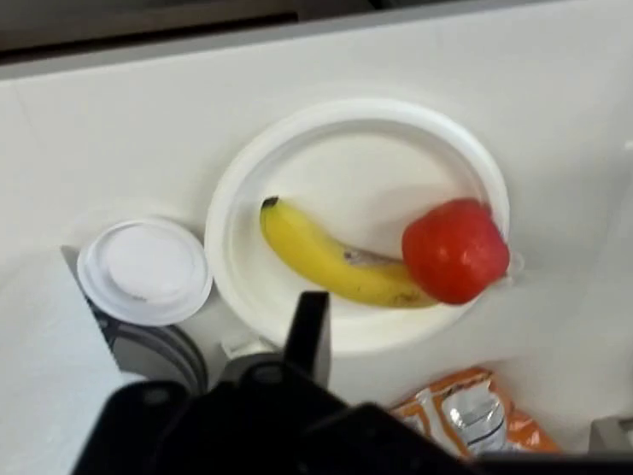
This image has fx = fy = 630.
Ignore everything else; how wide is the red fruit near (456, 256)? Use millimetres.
68 mm

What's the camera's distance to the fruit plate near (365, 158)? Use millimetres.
445 mm

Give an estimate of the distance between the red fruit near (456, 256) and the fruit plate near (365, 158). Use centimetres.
9.6 cm

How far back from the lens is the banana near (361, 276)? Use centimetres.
46.0 cm

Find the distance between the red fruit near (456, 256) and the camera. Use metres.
0.425 m

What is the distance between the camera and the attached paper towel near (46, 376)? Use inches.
15.0 in

